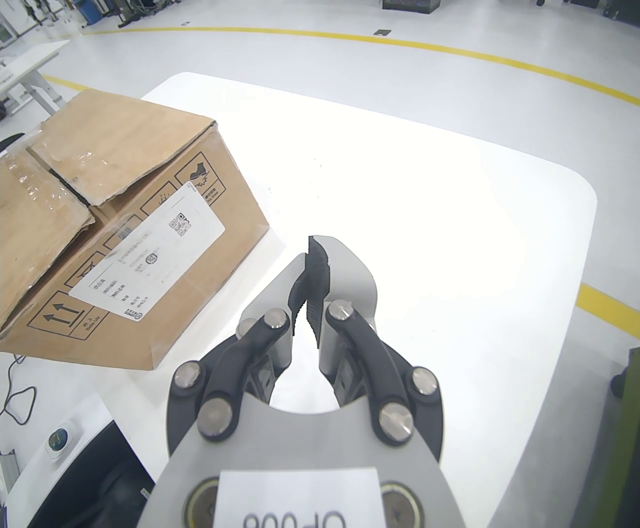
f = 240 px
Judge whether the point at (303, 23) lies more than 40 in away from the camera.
yes
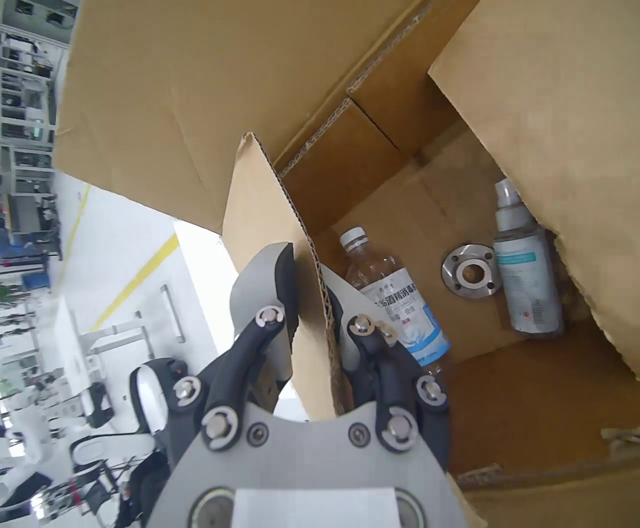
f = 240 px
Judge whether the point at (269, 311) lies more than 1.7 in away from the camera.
yes
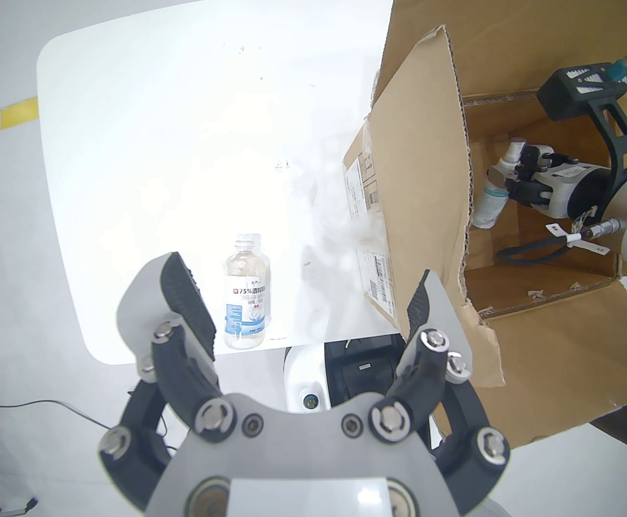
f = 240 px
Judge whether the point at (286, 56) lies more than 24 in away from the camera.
no
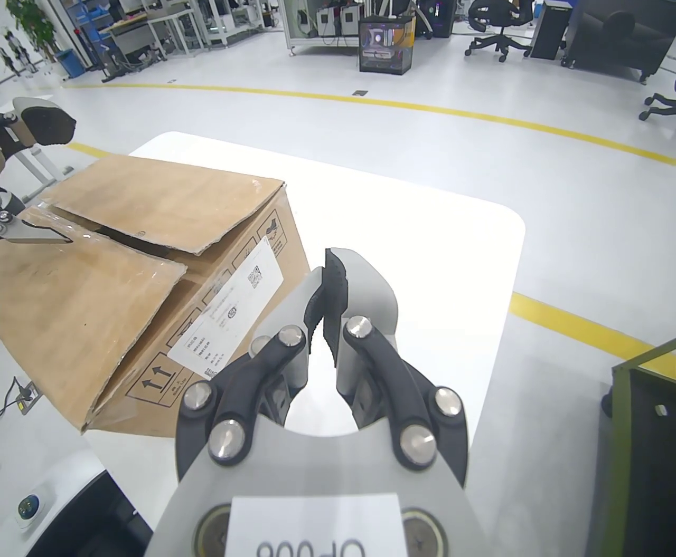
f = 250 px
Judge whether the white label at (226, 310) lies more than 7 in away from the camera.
yes
